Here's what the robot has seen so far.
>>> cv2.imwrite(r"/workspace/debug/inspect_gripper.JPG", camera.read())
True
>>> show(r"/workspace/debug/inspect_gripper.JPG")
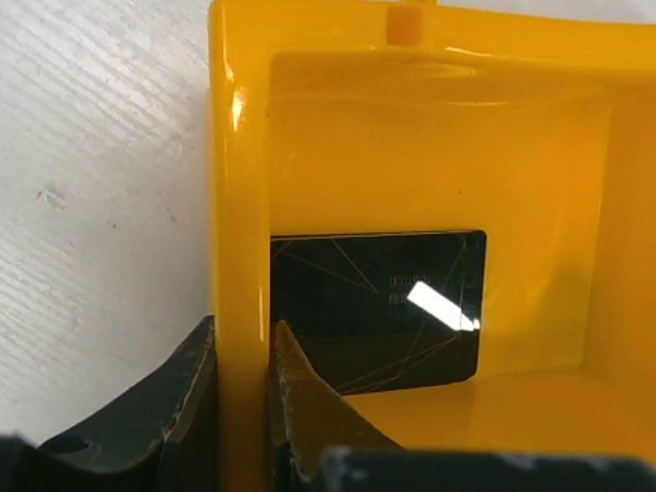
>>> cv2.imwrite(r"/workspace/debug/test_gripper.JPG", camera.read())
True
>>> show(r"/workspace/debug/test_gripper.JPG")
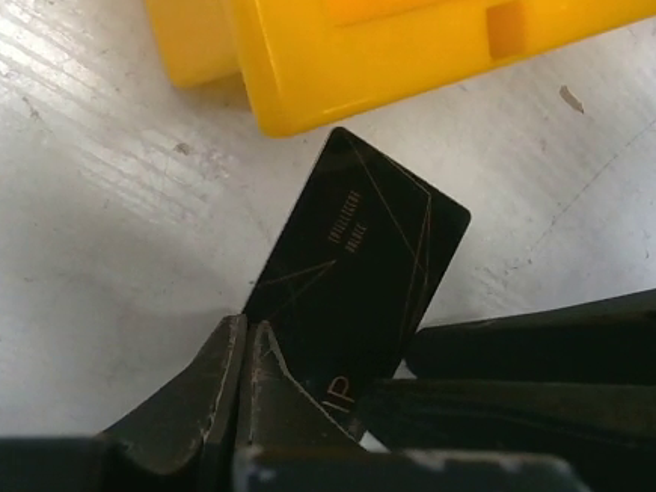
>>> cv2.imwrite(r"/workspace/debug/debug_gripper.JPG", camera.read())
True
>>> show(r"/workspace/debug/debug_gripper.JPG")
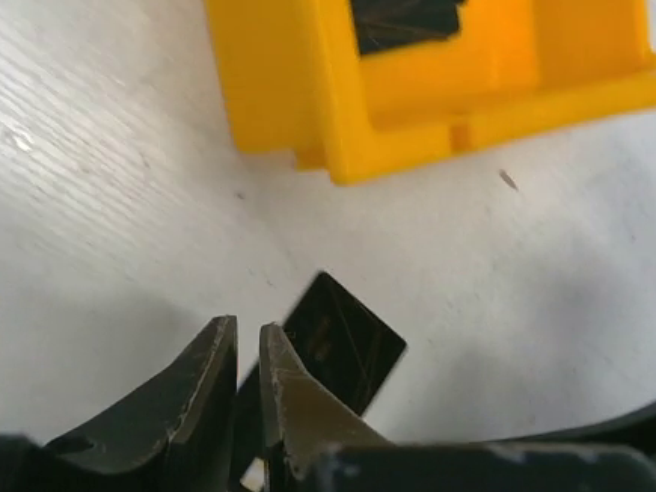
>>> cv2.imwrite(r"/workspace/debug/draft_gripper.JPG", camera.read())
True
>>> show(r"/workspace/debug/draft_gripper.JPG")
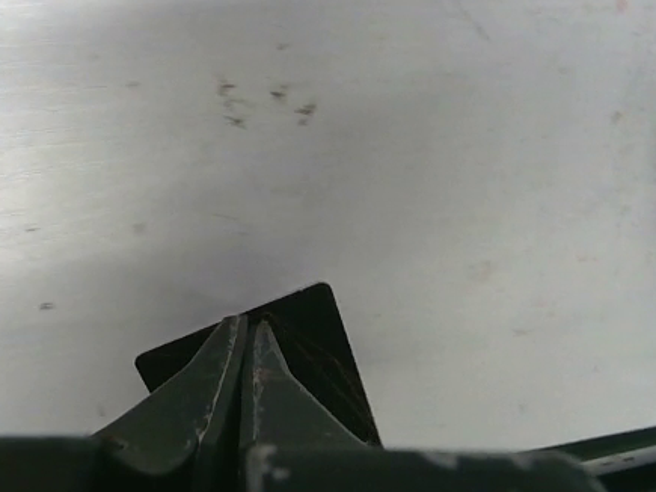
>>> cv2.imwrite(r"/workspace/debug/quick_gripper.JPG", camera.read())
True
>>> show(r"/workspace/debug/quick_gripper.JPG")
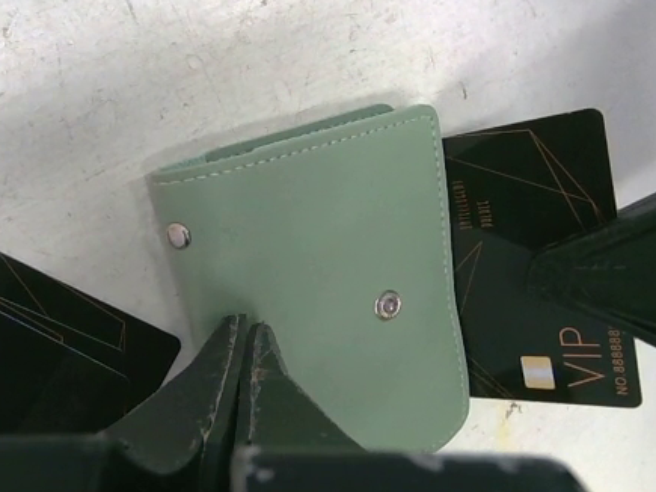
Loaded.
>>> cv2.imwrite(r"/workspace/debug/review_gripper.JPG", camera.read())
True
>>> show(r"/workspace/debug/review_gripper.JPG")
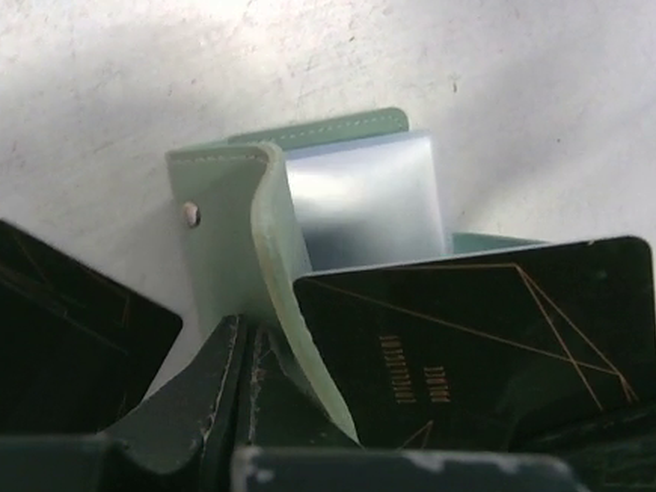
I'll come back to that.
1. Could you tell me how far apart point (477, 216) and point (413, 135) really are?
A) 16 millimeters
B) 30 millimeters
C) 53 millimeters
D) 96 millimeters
C
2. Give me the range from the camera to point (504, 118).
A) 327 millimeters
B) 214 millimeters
B
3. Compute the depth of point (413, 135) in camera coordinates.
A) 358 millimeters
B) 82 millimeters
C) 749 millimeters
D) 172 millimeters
D
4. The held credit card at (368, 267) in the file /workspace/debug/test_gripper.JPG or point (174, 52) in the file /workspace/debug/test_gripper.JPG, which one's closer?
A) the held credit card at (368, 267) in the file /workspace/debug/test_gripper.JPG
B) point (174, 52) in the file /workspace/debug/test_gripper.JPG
B
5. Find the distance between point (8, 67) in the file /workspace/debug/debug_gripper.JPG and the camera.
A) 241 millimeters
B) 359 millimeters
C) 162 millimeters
C
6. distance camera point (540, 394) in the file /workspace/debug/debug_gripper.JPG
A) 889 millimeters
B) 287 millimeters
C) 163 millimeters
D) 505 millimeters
B
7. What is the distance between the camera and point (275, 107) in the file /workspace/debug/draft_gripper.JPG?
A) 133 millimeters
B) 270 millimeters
A
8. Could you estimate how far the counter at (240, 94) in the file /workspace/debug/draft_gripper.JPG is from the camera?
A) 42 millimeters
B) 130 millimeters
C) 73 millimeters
B
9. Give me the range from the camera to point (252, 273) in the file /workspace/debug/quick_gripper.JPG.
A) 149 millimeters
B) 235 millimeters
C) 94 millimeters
A
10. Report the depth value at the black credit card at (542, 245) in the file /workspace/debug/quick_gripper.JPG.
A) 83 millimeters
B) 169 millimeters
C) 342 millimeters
B
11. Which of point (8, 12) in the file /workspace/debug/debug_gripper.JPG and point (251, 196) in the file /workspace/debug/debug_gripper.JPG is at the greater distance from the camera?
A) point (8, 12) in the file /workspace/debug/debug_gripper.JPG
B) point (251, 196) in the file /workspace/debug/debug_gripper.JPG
B
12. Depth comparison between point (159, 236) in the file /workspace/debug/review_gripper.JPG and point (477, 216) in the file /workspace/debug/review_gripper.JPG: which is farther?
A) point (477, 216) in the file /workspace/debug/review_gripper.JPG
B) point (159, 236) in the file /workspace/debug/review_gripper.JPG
A
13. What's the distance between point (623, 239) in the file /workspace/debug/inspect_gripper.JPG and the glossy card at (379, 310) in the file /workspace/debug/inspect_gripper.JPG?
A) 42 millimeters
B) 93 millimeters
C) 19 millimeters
B
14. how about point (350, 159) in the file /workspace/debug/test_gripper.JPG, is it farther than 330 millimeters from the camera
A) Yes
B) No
B
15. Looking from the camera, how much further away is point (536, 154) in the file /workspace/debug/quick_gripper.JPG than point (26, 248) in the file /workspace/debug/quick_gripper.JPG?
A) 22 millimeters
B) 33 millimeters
B
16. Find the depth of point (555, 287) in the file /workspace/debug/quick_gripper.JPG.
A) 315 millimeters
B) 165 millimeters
B
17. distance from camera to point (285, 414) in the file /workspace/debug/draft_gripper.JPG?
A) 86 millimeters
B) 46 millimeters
A
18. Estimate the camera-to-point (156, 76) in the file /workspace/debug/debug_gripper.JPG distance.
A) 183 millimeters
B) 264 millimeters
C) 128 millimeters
A
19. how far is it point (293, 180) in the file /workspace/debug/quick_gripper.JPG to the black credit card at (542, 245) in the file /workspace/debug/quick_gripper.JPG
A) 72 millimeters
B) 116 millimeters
A
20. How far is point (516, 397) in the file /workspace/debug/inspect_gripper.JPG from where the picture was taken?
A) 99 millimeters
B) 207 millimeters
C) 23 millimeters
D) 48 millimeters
B
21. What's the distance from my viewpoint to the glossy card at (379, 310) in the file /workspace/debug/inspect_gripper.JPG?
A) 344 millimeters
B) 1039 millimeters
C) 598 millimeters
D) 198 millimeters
D
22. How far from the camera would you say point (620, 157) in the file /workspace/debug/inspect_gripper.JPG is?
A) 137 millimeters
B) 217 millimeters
B
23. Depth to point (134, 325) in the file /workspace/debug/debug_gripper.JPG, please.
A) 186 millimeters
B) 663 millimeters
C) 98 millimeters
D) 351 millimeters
A
